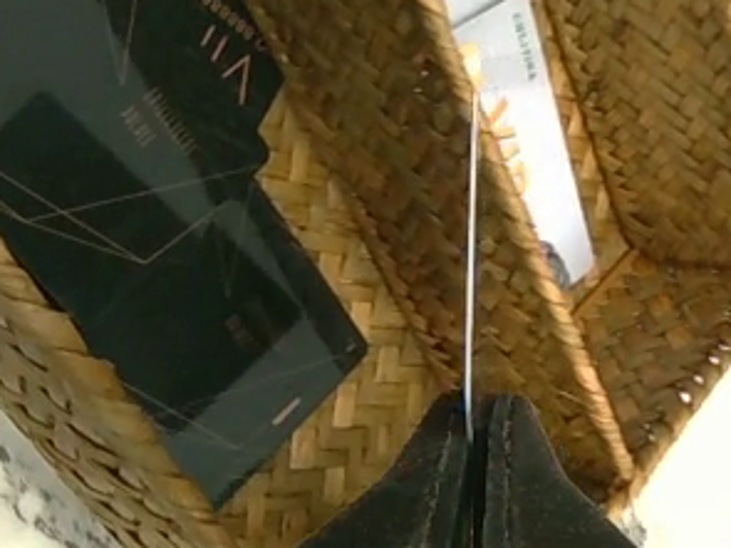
Camera-to-surface at <226, 420> range? Round it. 9 inches.
Camera-to-surface at <330, 380> range? Round it. 9 inches.
Depth-wise, how much farther is the surface at <660, 50> than the surface at <489, 174>? Round it. 2 inches.
How far does the camera sit from the surface at <486, 283>? Round it. 8 inches.
From the viewpoint of this shot, is the surface at <667, 177> under 20 inches away? True or false? True.
Please tell me the depth of the surface at <258, 251> as seen from the camera. Round it. 9 inches.
